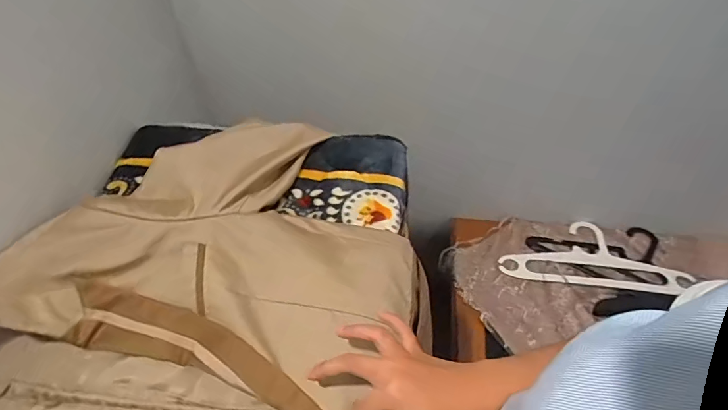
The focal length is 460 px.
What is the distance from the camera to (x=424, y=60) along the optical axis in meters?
0.60

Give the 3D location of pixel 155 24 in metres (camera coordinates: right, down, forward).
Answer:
(-0.306, -0.265, 0.671)

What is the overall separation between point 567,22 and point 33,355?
0.64 m

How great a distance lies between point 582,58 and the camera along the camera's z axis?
1.716 feet

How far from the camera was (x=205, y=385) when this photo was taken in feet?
1.44

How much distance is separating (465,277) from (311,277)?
1.956ft

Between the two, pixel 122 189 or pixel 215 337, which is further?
pixel 122 189

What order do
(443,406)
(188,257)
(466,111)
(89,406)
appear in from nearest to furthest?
(443,406), (89,406), (188,257), (466,111)

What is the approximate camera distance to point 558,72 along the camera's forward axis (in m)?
0.55

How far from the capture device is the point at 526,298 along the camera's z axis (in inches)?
39.17

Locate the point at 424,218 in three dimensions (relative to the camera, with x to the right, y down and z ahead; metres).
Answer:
(0.180, 0.040, 1.364)

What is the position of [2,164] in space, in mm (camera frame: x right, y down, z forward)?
(-344, -38, 434)

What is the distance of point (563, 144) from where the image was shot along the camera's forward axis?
67.7cm

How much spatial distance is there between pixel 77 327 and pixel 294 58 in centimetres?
44.8

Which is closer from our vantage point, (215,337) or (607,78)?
(215,337)

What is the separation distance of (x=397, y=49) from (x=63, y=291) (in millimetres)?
476

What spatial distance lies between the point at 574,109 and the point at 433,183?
67.0 cm

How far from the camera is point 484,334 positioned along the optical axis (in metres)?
0.95

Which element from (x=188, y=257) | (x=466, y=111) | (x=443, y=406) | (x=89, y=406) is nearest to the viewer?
(x=443, y=406)

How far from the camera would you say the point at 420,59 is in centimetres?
59.6

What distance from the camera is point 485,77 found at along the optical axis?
1.937 ft

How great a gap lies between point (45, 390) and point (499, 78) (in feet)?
1.99

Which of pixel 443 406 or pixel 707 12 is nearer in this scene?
pixel 443 406
